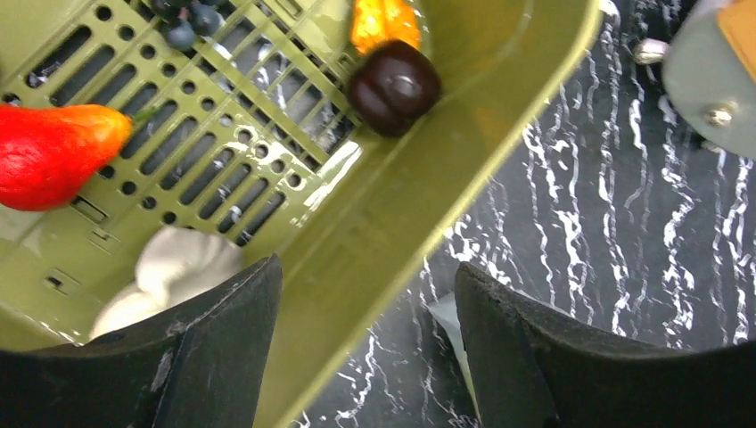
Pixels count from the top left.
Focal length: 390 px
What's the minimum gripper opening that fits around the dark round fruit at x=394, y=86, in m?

0.059 m

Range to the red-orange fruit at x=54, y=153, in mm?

199 mm

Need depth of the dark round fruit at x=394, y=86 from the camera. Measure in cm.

25.0 cm

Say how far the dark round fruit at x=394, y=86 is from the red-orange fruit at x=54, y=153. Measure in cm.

19.4 cm

